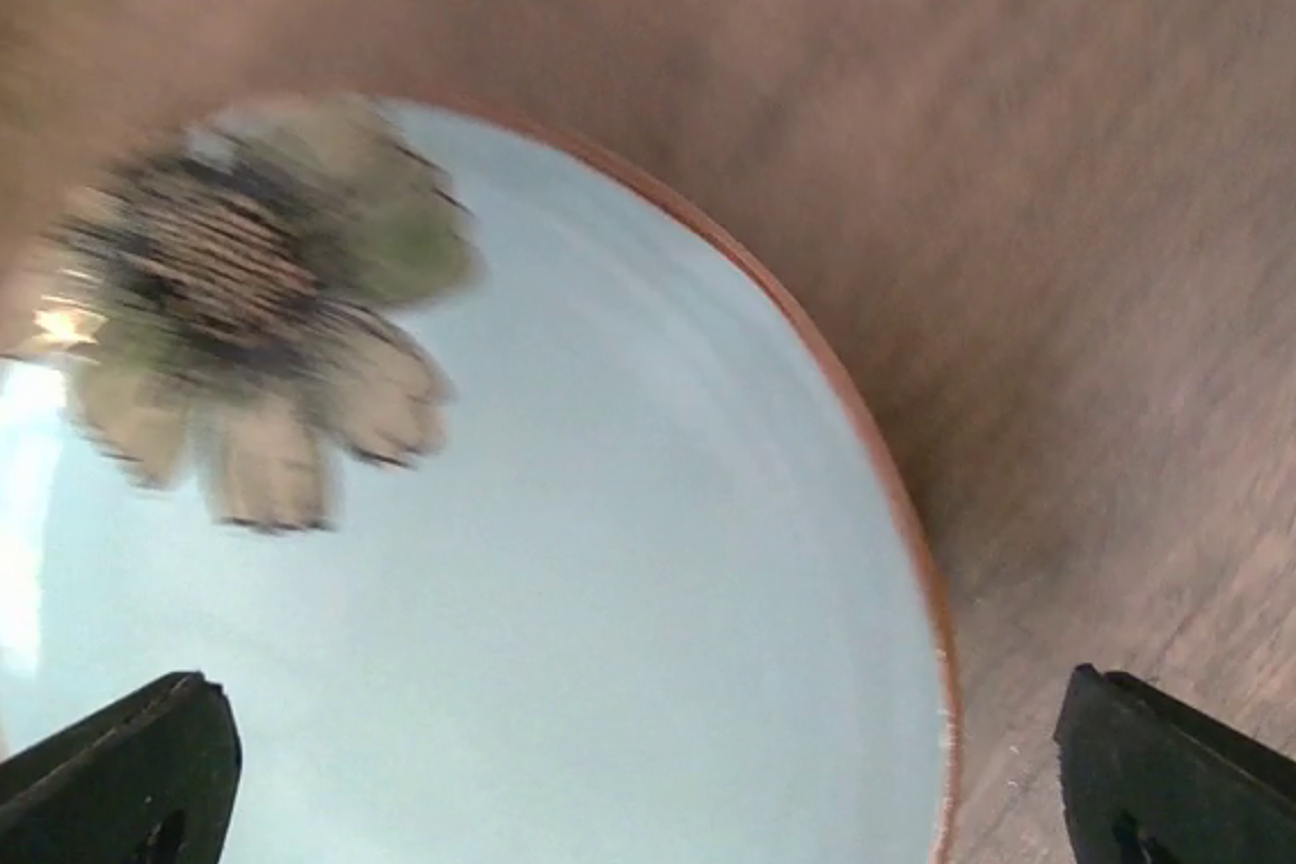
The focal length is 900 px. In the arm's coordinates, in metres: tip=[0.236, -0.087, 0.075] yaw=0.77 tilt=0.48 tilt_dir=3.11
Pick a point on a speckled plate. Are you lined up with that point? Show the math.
Speckled plate: pixel (586, 670)
Going straight down, the gripper lands at: (757, 588)
Offset right in the picture ≈ -0.032 m
Offset up in the picture ≈ -0.020 m
Picture right, in the arm's axes = (cos(yaw), sin(yaw)) = (cos(0.77), sin(0.77)) = (0.718, 0.696)
Picture up, in the arm's axes = (-sin(yaw), cos(yaw)) = (-0.696, 0.718)
Move = offset right × picture right + offset up × picture up = -0.032 × (0.718, 0.696) + (-0.020) × (-0.696, 0.718) = (-0.009, -0.037) m
New position = tip + move = (0.236, -0.087) + (-0.009, -0.037) = (0.227, -0.124) m
Length of the move = √((-0.009)² + (-0.037)²) = 0.038 m
Lined up (within 0.02 m)? 0.038 ≥ 0.02, so no
